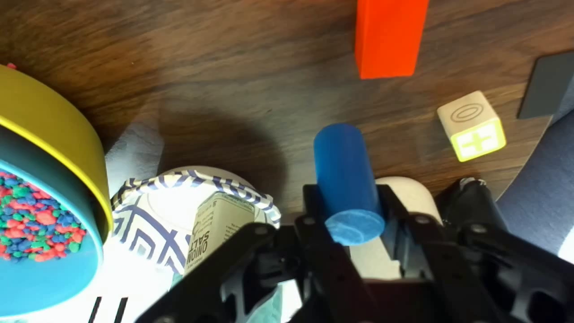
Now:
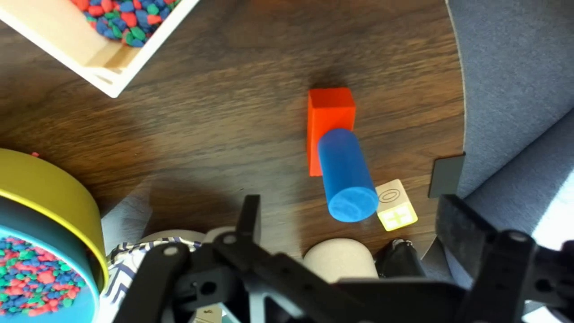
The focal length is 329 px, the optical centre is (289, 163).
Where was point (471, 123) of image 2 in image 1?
hidden
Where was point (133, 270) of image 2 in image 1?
[152, 215]
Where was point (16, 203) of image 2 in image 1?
out of view
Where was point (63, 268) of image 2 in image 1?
[62, 208]
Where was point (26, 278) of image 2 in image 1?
[24, 218]
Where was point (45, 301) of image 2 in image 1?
[51, 245]
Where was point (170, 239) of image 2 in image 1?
[184, 173]
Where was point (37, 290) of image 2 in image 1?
[40, 232]
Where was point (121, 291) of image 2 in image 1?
[139, 238]
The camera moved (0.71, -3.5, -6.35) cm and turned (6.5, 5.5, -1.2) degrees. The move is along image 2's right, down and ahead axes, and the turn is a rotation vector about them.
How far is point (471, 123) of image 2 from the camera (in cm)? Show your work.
Same point in image 1: hidden, so can't triangulate
Estimated depth ≈ 105.4 cm
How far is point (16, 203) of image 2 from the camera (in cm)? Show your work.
Same point in image 1: out of view, so can't triangulate
Estimated depth ≈ 22.0 cm
